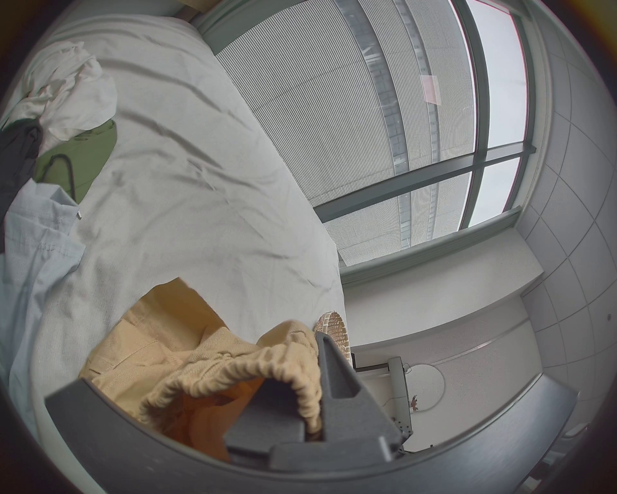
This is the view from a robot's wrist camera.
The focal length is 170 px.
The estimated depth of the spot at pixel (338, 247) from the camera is 1.748 metres.
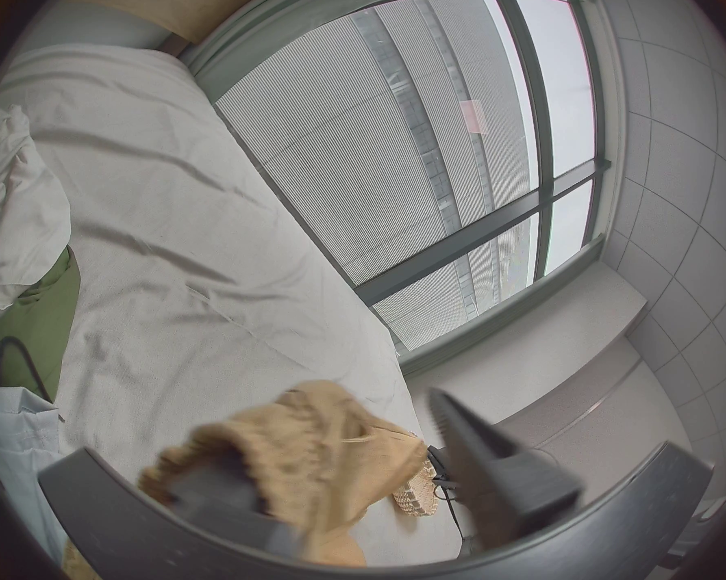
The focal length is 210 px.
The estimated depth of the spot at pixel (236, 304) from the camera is 0.359 metres.
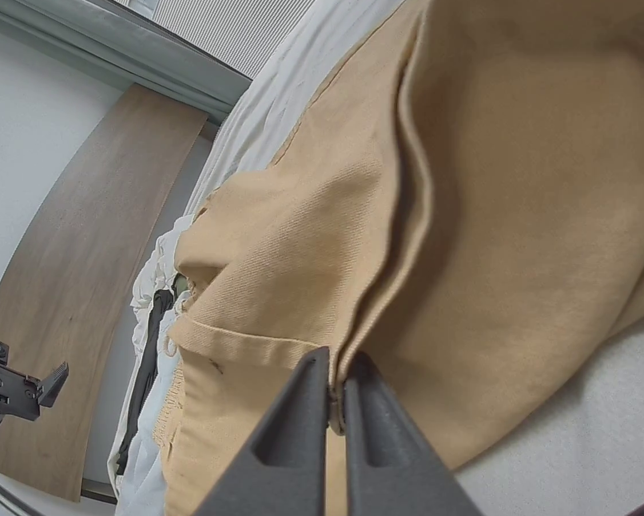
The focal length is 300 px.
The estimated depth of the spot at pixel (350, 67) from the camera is 0.226 metres.
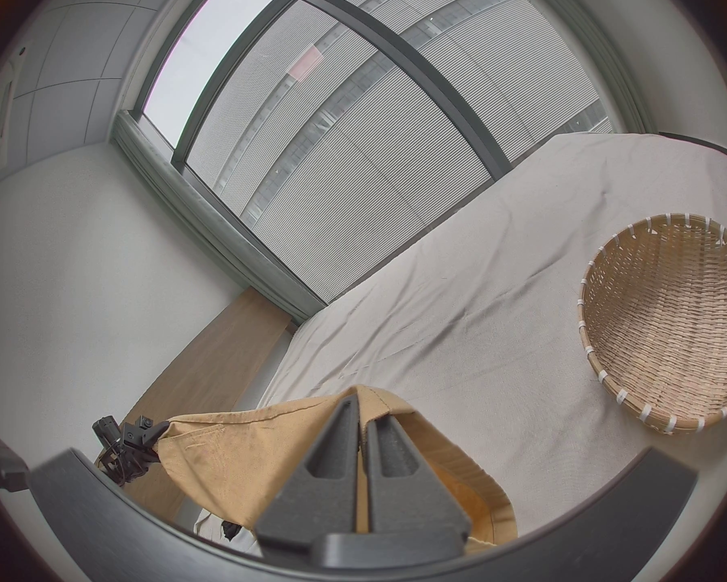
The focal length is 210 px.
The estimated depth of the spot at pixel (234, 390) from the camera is 0.938 metres.
